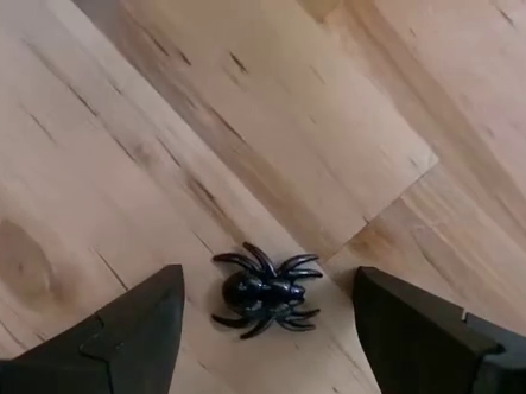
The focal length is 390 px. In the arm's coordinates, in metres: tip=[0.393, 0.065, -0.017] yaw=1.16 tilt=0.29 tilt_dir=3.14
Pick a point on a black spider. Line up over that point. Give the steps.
Black spider: pixel (264, 291)
Where the gripper would land: (273, 278)
Gap right in the picture: about -0.003 m
Gap up in the picture: about -0.001 m
Picture right, in the arm's axes = (cos(yaw), sin(yaw)) = (cos(1.16), sin(1.16)) = (0.399, 0.917)
Picture up, in the arm's axes = (-sin(yaw), cos(yaw)) = (-0.917, 0.399)
Move = gap right * picture right + gap up * picture up = -0.003 * (0.399, 0.917) + (-0.001) * (-0.917, 0.399) = (0.000, -0.003) m
Target = tip + move = (0.393, 0.065) + (0.000, -0.003) = (0.393, 0.062) m
Length of the move = sqrt(0.000^2 + (-0.003)^2) = 0.003 m
Lined up before moving (within 0.02 m)? 0.003 < 0.02, so yes
